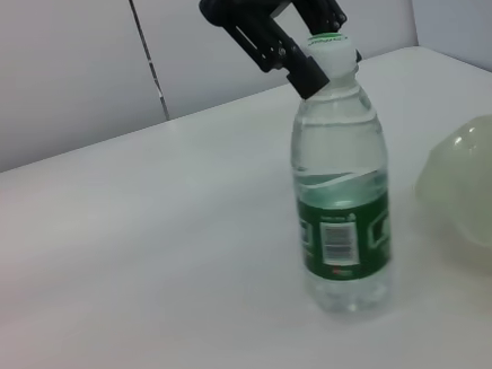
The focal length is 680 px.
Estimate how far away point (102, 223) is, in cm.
64.7
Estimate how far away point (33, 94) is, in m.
0.826
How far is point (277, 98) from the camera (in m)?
0.868
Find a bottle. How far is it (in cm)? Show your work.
Position in the image: (340, 208)
Opposite edges: (333, 33), (345, 313)
Apparent size = sqrt((345 - 333)**2 + (313 - 33)**2) = 280 px
True size ~ 18.7 cm
Depth = focal length * true size / apparent size = 680 * 18.7 / 280 = 45.4 cm
